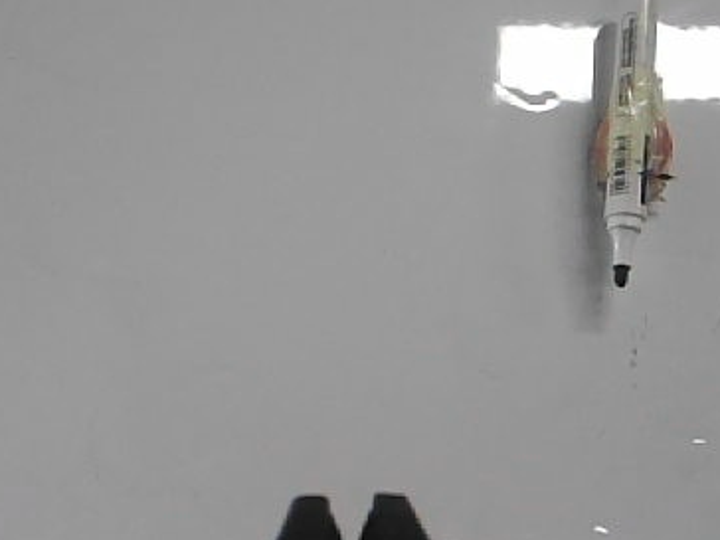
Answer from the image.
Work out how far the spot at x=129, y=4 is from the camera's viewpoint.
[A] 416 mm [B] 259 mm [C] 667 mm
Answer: [A]
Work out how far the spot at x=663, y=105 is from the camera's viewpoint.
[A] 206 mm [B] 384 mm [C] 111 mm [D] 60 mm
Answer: [B]
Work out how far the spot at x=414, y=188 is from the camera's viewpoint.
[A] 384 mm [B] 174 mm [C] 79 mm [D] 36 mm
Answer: [A]
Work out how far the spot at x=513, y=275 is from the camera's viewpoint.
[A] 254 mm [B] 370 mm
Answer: [B]
